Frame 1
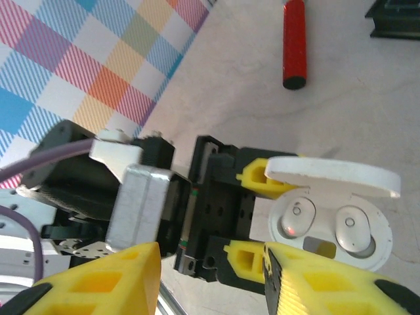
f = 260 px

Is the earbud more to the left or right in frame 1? Right.
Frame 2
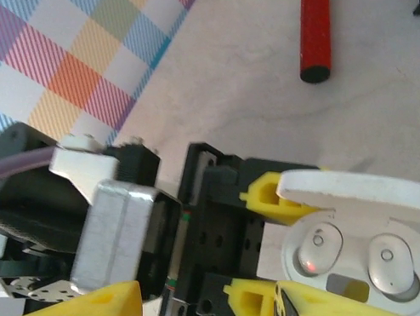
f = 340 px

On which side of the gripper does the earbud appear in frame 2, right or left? Right.
